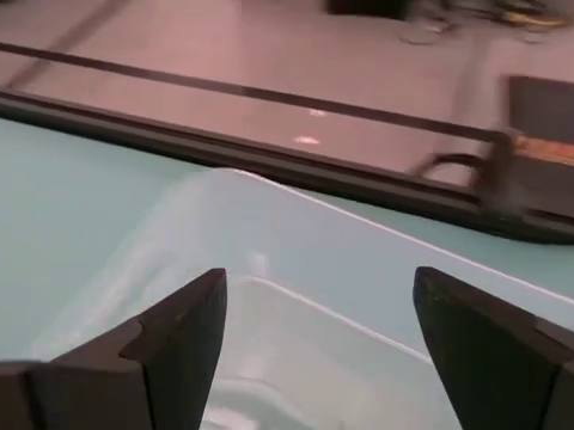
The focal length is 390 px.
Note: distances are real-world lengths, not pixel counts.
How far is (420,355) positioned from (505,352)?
0.141 meters

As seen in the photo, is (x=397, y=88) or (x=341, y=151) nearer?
(x=341, y=151)

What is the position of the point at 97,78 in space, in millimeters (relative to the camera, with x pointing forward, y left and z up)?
(1756, 870, 627)

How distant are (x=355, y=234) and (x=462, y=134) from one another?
1.471 metres

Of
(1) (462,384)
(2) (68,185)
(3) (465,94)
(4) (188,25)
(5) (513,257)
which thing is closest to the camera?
(1) (462,384)

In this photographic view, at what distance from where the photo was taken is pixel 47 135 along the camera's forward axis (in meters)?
0.311

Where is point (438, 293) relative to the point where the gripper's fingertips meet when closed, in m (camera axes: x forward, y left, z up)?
(-0.018, -0.027, 0.001)

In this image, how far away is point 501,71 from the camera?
5.772ft

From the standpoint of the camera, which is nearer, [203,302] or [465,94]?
[203,302]

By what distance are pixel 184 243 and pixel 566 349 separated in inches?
8.42

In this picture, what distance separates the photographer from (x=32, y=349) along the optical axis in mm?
208

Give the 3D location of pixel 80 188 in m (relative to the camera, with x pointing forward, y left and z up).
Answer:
(0.276, 0.149, 0.019)

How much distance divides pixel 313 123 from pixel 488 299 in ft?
5.056

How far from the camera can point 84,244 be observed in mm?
248

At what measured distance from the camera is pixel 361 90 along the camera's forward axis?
170.2cm

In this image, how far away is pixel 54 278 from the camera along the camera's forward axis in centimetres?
23.4

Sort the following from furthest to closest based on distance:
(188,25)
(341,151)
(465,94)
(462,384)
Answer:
1. (188,25)
2. (465,94)
3. (341,151)
4. (462,384)

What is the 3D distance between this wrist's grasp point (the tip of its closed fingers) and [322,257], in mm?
126

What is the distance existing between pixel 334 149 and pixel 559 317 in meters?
1.337

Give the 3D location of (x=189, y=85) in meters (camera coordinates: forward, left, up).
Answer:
(1.729, 0.438, 0.581)

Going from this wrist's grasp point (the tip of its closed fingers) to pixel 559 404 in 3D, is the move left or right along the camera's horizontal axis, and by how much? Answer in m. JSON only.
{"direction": "right", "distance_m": 0.032}

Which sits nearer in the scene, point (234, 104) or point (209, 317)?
point (209, 317)

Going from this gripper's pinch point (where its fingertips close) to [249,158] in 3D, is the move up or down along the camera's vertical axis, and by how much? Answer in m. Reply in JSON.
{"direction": "up", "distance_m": 0.059}

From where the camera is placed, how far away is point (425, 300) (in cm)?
9.8

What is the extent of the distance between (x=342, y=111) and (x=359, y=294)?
1.480m

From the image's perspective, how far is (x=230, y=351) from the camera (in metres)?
0.204

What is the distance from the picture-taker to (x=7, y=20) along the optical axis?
6.825ft
